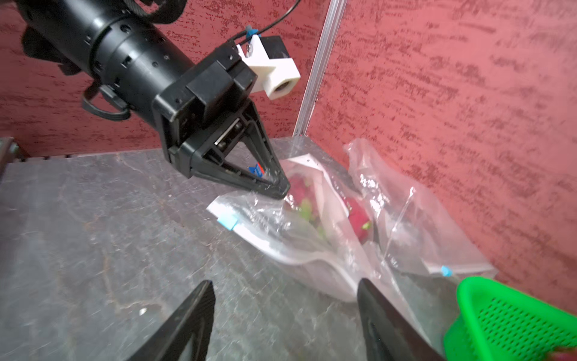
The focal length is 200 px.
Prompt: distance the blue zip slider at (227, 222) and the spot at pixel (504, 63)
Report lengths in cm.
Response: 52.4cm

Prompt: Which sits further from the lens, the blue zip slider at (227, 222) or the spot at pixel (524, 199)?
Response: The spot at pixel (524, 199)

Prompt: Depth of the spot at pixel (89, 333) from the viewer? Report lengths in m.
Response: 0.216m

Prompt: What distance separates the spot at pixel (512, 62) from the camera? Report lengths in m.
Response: 0.349m

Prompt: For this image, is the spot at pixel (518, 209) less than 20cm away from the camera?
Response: No

